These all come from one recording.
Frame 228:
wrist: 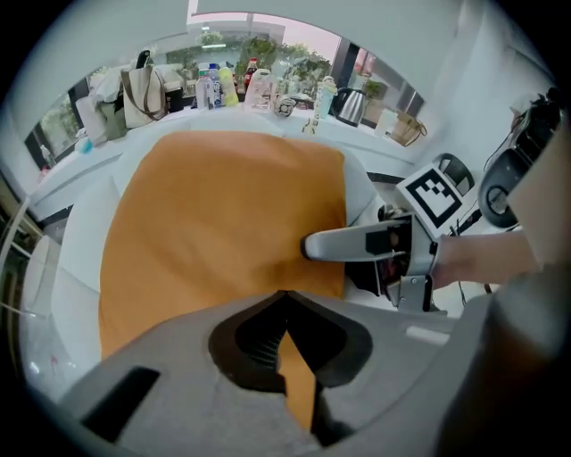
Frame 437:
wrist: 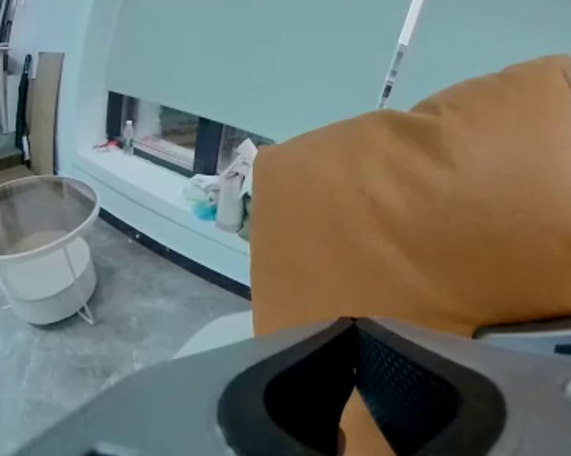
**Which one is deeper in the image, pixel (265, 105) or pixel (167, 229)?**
pixel (167, 229)

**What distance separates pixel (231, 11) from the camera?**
88.4 cm

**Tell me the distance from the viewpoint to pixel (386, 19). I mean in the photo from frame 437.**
67.1 cm

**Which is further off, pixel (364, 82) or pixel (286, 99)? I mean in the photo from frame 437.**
pixel (286, 99)

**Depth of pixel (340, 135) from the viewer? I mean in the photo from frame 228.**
65.0 cm

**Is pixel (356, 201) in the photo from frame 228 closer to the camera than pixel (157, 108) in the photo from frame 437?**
yep

